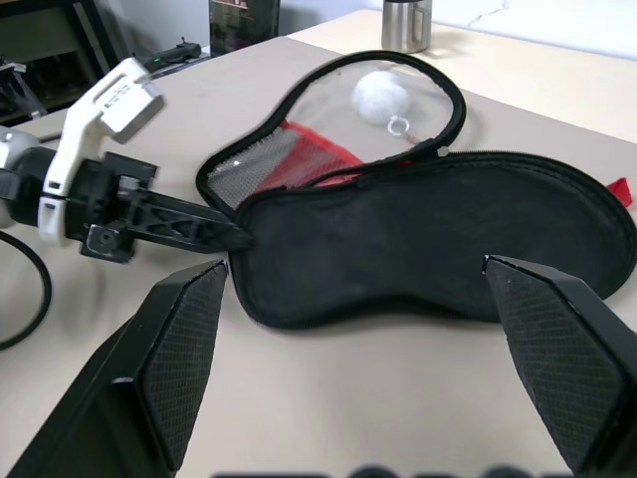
### Distance to the white charm located at (383, 97) exceeds distance to the point at (615, 340) by how much? Reply in plain English.
The range offset of the white charm located at (383, 97) beyond the point at (615, 340) is 0.328m.

### Distance to the point at (14, 377) exceeds distance to the point at (328, 441) by how much? Reply in plain English.
The range offset of the point at (14, 377) beyond the point at (328, 441) is 0.056m.

### Distance to the point at (314, 30) exceeds distance to the point at (88, 174) by how much? Reply in plain English.
The range offset of the point at (314, 30) beyond the point at (88, 174) is 0.490m.

### what is distance of the point at (269, 313) to the camera
Reply in plain English.
From where the picture was taken, the point at (269, 313) is about 0.248m away.

### Is the point at (343, 235) less than 0.2m from the camera?
No.

